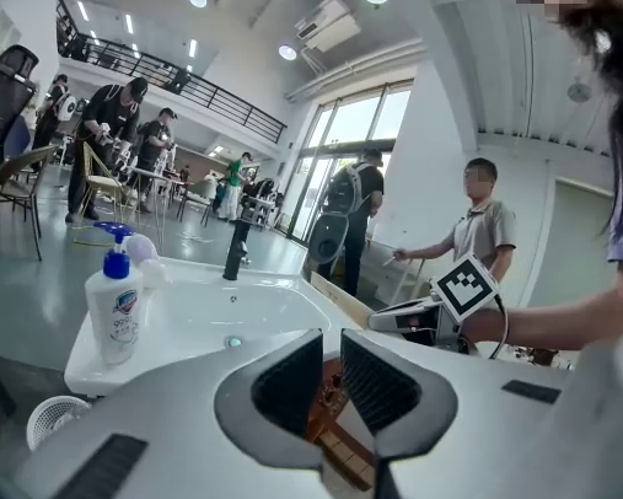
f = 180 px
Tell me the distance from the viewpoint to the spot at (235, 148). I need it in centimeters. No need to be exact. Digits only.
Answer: 497
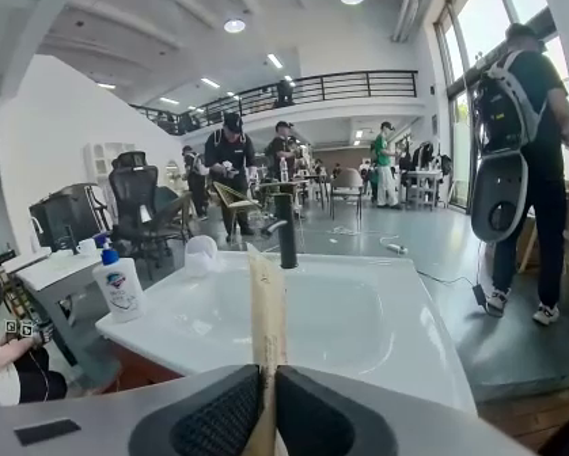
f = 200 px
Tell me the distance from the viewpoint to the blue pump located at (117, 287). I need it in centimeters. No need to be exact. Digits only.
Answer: 28
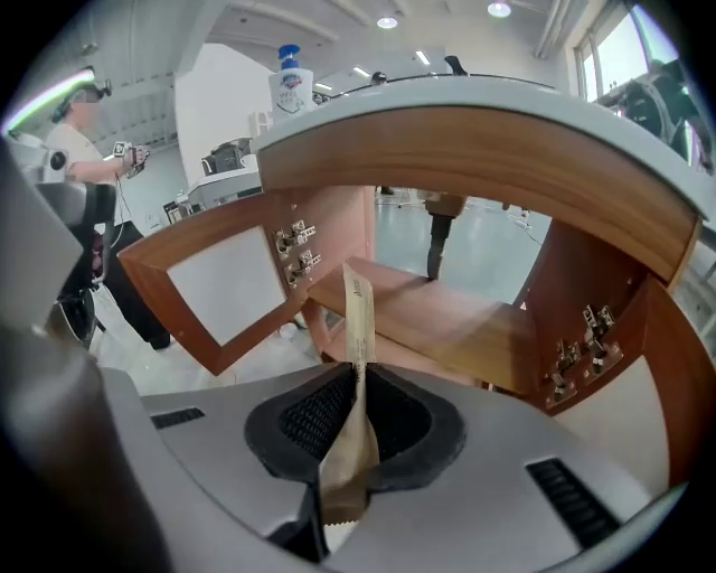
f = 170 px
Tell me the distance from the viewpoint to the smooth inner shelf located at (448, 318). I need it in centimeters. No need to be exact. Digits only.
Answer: 33
